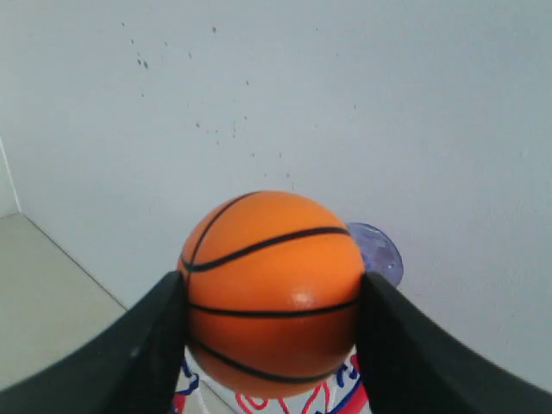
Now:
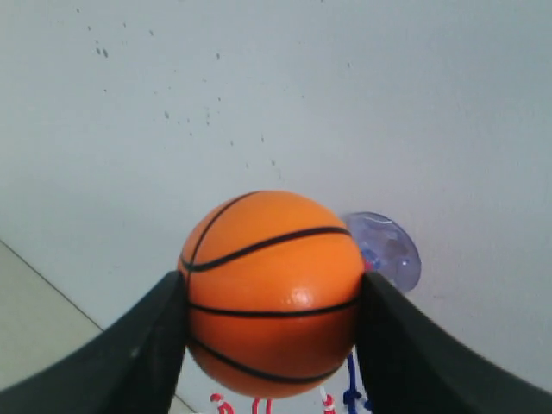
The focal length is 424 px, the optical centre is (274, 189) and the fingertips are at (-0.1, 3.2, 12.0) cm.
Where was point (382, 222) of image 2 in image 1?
[373, 231]
